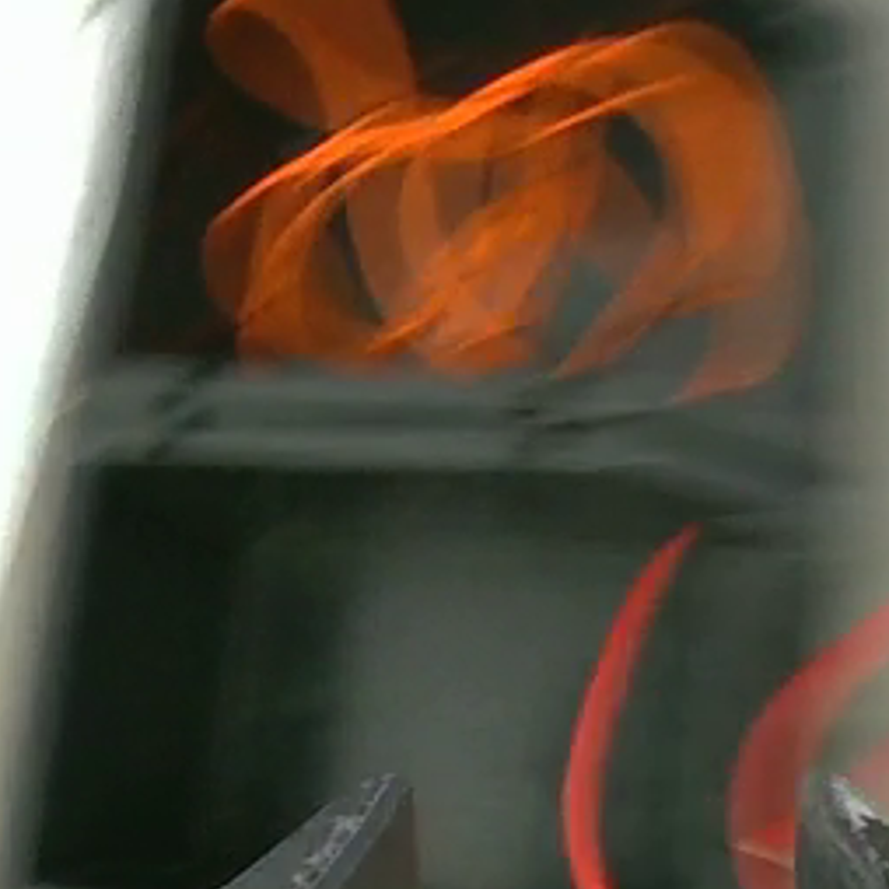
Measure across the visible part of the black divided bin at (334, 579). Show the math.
Physical span ≈ 16.7 cm
Edges: (52, 642), (751, 720)
Span in pixels = √((751 - 52)² + (720 - 642)²) = 703 px
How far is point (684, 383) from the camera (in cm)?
33.9
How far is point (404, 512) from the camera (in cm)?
38.1
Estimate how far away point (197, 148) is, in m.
0.367
